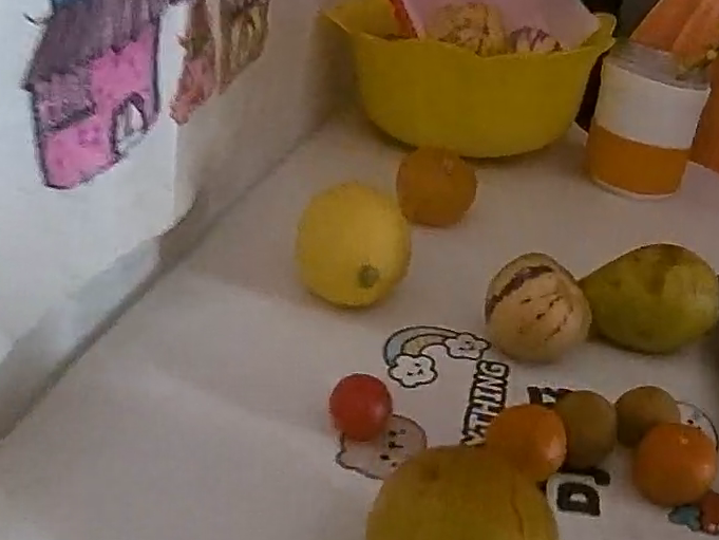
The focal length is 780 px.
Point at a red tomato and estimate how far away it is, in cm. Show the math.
Pixel: (358, 405)
Opposite edges: (360, 374), (360, 442)
Size in the image = 442 - 374 = 68 px
Physical size ≈ 2.5 cm
Depth = focal length · physical size / size in the image = 780 · 2.5 / 68 = 28.7 cm
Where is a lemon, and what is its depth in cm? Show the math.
Pixel: (353, 244)
Opposite edges: (348, 308), (357, 182)
Size in the image = √((357 - 348)² + (308 - 182)²) = 126 px
Physical size ≈ 5.8 cm
Depth = focal length · physical size / size in the image = 780 · 5.8 / 126 = 35.9 cm
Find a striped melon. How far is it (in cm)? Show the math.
Pixel: (535, 308)
Opposite edges: (501, 269), (564, 353)
Size in the image = √((564 - 501)² + (353 - 269)²) = 105 px
Physical size ≈ 4.5 cm
Depth = focal length · physical size / size in the image = 780 · 4.5 / 105 = 33.4 cm
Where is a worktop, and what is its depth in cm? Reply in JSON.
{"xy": [139, 434], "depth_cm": 27.1}
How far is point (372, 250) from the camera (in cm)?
34.0
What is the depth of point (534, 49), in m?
0.489
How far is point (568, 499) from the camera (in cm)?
27.8
